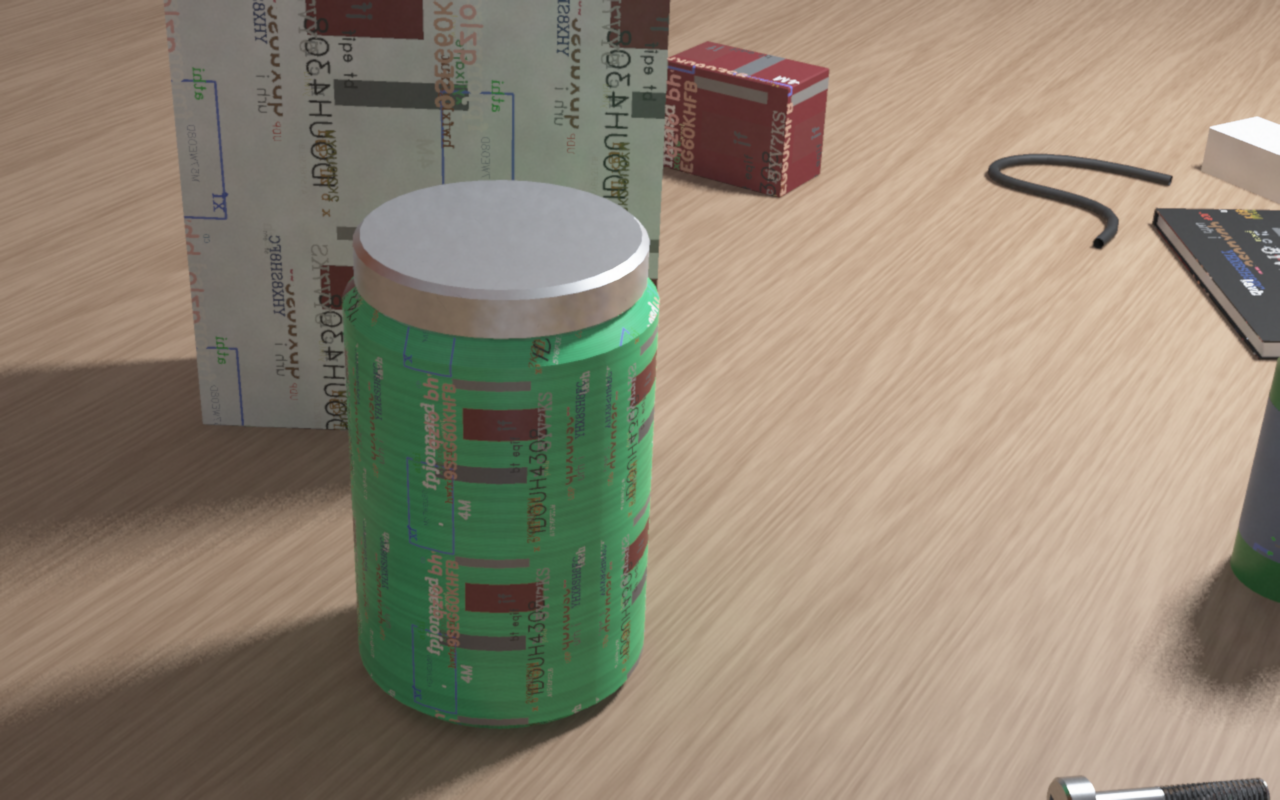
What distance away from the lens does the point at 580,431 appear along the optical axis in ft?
1.553

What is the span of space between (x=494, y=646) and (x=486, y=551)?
0.032 m

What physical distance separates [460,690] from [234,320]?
0.210m

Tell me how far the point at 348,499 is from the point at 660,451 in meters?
0.121

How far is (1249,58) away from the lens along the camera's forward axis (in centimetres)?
116.2

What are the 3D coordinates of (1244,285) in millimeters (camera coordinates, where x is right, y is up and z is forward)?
(279, 53, 807)

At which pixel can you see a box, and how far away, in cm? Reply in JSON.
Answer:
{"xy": [744, 118], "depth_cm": 90.1}

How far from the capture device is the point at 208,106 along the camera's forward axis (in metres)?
0.614

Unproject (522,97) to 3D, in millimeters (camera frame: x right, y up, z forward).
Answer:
(-41, 106, 610)

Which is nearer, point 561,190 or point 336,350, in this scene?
point 561,190

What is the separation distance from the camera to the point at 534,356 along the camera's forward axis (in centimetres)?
45.9

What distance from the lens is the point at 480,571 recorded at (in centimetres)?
48.7

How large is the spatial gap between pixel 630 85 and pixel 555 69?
0.027 metres

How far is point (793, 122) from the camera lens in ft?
2.935

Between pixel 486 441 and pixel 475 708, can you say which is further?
pixel 475 708

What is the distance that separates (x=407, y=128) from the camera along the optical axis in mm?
616

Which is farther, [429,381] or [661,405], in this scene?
[661,405]

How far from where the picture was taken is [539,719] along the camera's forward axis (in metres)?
0.514
